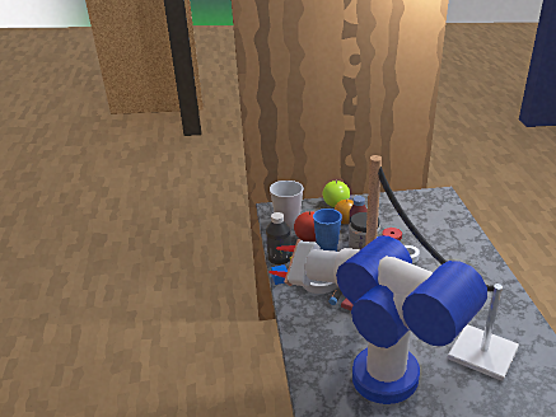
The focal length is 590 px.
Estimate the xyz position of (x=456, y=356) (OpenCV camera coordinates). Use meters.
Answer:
(0.371, 0.312, 1.185)

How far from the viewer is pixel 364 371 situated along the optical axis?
45.04 inches

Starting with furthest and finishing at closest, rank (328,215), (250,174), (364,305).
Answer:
(250,174) > (328,215) > (364,305)

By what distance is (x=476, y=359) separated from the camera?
1.18m

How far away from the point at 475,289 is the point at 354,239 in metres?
0.50

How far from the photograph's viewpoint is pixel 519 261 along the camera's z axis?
2556 millimetres

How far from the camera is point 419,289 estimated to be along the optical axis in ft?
3.07

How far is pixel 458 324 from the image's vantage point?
2.959 ft

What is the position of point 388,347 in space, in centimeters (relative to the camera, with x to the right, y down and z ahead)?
(19.6, 25.0, 103.1)

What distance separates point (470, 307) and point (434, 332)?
2.84 inches

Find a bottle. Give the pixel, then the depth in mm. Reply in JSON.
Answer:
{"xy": [278, 238], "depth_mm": 1466}

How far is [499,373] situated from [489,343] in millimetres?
67

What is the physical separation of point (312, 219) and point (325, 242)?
0.276 ft

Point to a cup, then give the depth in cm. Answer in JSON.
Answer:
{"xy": [327, 232], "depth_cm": 146.7}

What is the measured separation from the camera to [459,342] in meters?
1.22

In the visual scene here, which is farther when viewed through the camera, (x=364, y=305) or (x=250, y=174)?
(x=250, y=174)

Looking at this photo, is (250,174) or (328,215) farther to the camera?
(250,174)

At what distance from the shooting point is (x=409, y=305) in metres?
0.95

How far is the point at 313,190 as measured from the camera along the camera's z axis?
2040mm
